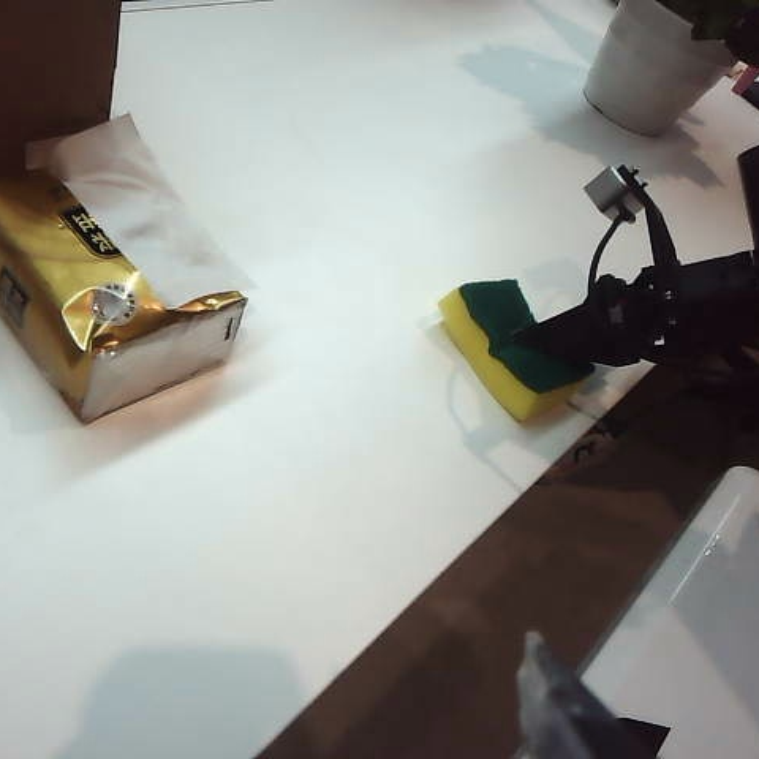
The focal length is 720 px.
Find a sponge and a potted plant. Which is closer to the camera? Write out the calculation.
Sponge: at (528, 380), depth ≈ 47.6 cm
Potted plant: at (666, 51), depth ≈ 79.2 cm
Compare the depths: 47.6 < 79.2
Answer: sponge
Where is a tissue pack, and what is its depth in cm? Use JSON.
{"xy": [86, 315], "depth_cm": 35.2}
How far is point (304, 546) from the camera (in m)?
0.377
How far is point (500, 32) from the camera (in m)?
0.953
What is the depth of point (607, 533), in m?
1.495
